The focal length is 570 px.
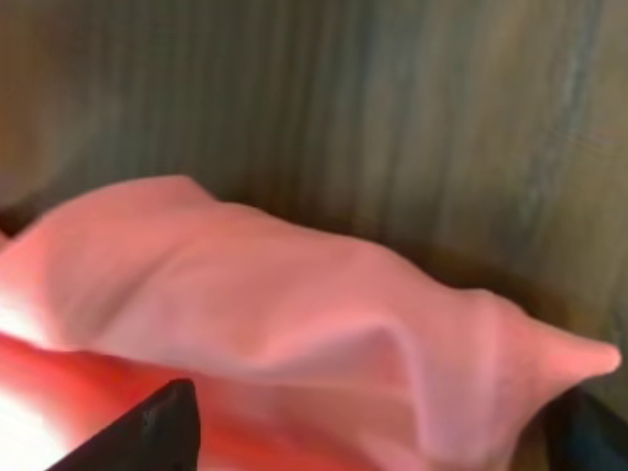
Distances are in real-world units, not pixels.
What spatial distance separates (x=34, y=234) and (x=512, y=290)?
0.08 meters

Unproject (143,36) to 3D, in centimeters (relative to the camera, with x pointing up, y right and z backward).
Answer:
(4.1, -3.5, -12.0)

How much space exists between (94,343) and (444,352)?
0.194 ft

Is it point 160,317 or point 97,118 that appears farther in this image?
point 97,118

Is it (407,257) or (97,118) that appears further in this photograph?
(97,118)

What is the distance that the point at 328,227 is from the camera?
4.29 inches

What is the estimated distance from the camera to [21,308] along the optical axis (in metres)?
0.10

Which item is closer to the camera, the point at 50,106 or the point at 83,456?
the point at 83,456

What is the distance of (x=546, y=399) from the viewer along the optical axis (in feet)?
0.28

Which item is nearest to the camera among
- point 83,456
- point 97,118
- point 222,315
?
point 83,456

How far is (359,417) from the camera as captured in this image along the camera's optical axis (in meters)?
0.09

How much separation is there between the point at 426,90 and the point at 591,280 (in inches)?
1.64

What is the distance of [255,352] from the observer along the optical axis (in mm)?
92

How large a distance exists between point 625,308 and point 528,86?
0.04 m

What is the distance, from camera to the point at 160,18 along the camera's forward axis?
0.385ft

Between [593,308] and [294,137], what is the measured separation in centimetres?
6.1

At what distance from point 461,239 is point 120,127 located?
78 mm

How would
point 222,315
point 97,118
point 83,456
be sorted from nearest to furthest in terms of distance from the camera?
point 83,456 < point 222,315 < point 97,118

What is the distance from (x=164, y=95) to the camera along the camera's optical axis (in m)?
0.12

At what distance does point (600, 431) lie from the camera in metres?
0.07

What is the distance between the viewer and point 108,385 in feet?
0.36

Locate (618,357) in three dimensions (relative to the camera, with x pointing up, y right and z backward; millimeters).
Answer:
(-20, 48, -86)

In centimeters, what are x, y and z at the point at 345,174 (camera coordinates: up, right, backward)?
(1.1, 0.6, -10.5)
